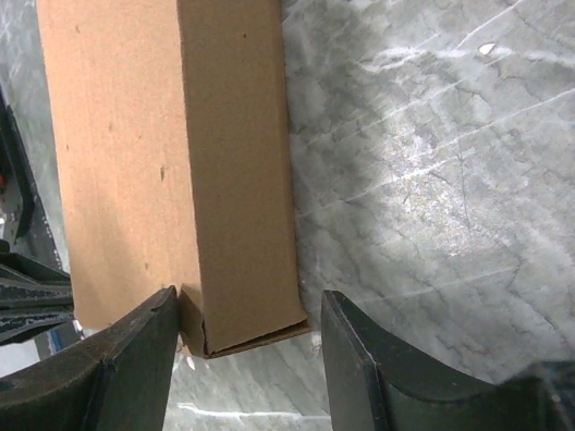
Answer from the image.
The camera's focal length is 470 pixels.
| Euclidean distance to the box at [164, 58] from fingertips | 8 cm |
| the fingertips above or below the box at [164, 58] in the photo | below |
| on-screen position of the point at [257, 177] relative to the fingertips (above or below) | above |
